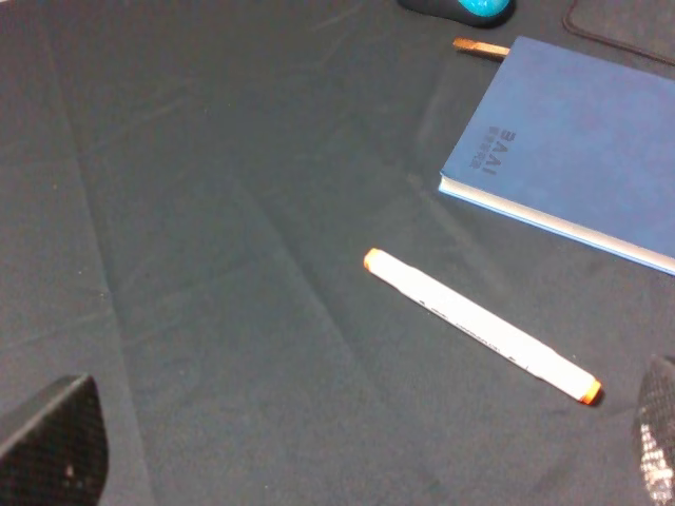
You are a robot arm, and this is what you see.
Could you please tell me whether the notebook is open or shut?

It is shut.

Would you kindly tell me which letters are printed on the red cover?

The cover is blue; it says BAAI.

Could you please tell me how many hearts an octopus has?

Three hearts.

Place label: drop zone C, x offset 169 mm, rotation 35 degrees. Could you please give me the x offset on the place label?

The x offset is 169 mm.

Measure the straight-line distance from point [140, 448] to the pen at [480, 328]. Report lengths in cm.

29.8 cm

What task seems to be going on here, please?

Possibly picking up the white marker.

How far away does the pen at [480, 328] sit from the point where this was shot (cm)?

38.0 cm

